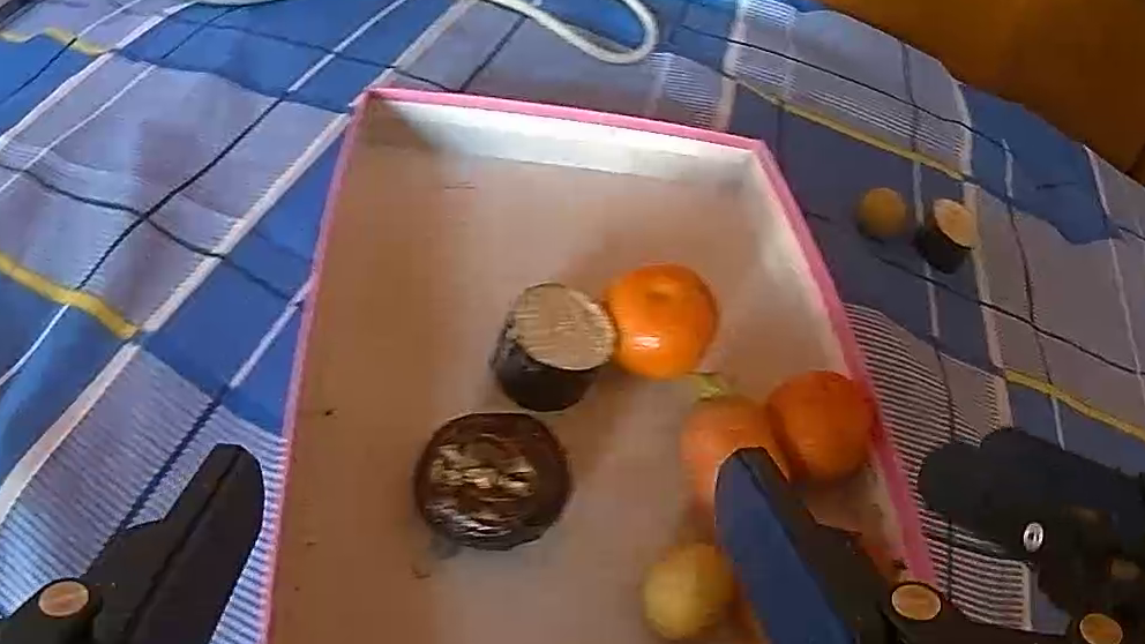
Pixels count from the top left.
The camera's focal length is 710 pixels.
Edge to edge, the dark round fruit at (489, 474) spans 1.7 inches.
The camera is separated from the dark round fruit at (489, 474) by 7.5 inches.
